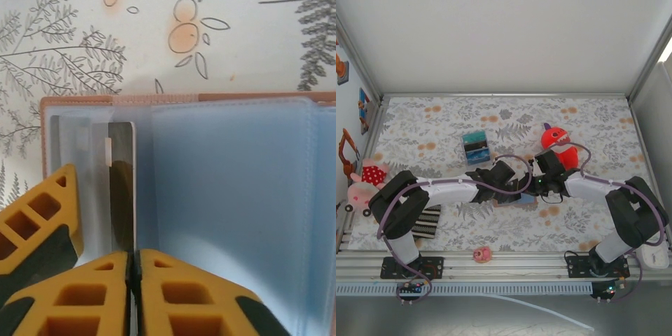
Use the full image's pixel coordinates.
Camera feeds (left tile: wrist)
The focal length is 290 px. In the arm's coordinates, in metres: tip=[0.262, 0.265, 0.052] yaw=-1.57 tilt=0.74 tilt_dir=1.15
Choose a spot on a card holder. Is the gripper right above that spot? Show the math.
Card holder: pixel (234, 205)
Going straight down, the gripper lands at: (180, 234)
Error right in the picture ≈ 0.020 m
Error up in the picture ≈ 0.017 m
Picture right, in the arm's axes = (cos(yaw), sin(yaw)) = (cos(-1.57), sin(-1.57)) = (0.001, -1.000)
Picture up, in the arm's axes = (-sin(yaw), cos(yaw)) = (1.000, 0.001)
Move = error right × picture right + error up × picture up = 0.020 × (0.001, -1.000) + 0.017 × (1.000, 0.001) = (0.017, -0.020) m
New position = tip + move = (0.262, 0.265) + (0.017, -0.020) = (0.279, 0.245) m
Length of the move = √(0.017² + (-0.020)²) = 0.026 m
Lined up (within 0.02 m)? 0.026 ≥ 0.02, so no
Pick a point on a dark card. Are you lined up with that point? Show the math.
Dark card: pixel (122, 183)
Going straight down, the gripper lands at: (180, 234)
Error right in the picture ≈ -0.013 m
Error up in the picture ≈ 0.024 m
Picture right, in the arm's axes = (cos(yaw), sin(yaw)) = (cos(-1.57), sin(-1.57)) = (0.001, -1.000)
Picture up, in the arm's axes = (-sin(yaw), cos(yaw)) = (1.000, 0.001)
Move = error right × picture right + error up × picture up = -0.013 × (0.001, -1.000) + 0.024 × (1.000, 0.001) = (0.024, 0.013) m
New position = tip + move = (0.262, 0.265) + (0.024, 0.013) = (0.286, 0.278) m
Length of the move = √(0.024² + 0.013²) = 0.027 m
Lined up (within 0.02 m)? 0.027 ≥ 0.02, so no
